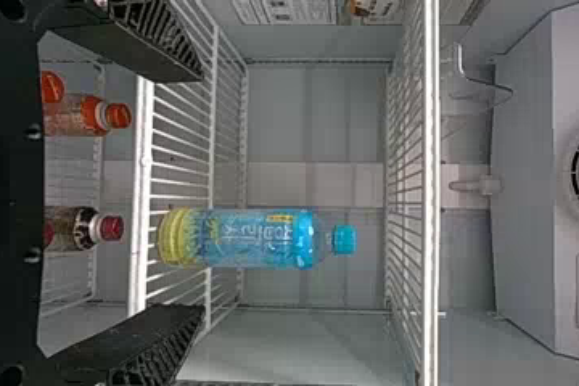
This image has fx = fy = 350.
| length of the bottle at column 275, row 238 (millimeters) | 208 |
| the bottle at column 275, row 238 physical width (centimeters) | 6.0 |
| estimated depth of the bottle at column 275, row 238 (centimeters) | 35.8 |
